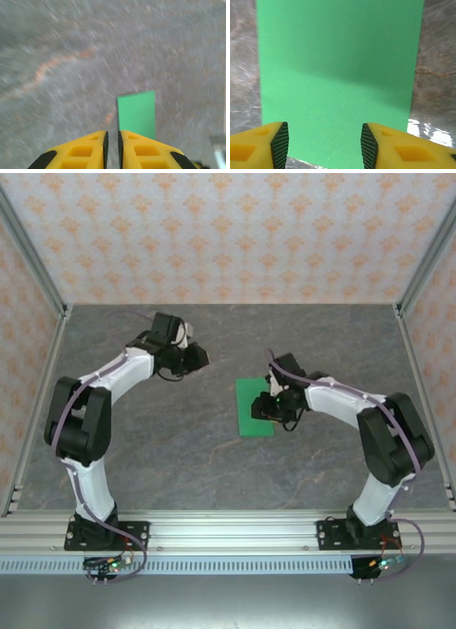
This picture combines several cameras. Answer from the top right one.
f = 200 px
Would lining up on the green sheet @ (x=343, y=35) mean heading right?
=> Yes
